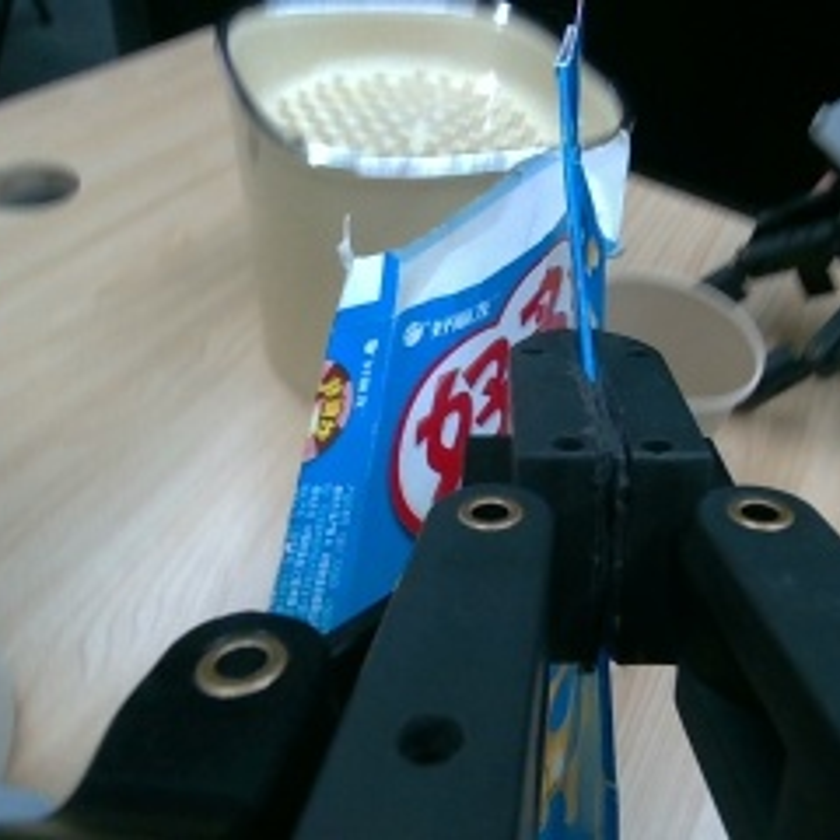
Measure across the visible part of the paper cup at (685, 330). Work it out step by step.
Physical size ≈ 6.4 cm
Edge pixels: (633, 274), (745, 394)
Apparent size = √((745 - 633)² + (394 - 274)²) = 164 px
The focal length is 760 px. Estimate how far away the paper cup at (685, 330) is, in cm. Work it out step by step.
Distance = focal length × physical size / apparent size = 760 × 6.4 / 164 = 29.7 cm
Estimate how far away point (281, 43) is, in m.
0.306
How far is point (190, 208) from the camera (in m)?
0.423
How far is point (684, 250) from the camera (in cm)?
46.8
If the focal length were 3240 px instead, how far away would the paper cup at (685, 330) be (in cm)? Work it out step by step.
Distance = focal length × physical size / apparent size = 3240 × 6.4 / 164 = 126.4 cm
